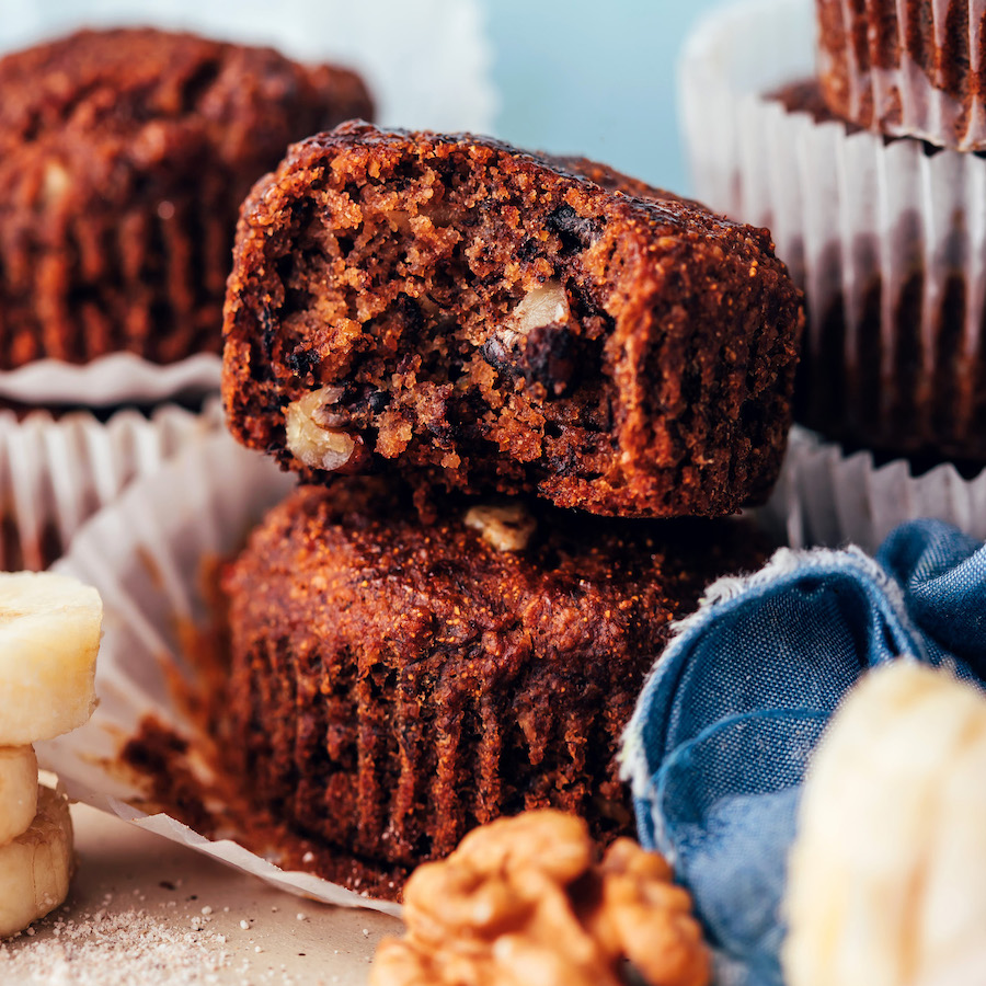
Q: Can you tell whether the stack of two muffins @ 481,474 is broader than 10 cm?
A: No
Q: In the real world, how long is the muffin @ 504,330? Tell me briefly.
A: About 6.3 cm, I think.
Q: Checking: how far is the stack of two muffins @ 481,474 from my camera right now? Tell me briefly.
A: The depth is 20.8 cm.
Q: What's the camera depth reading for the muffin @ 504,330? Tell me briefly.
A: 20.0 cm.
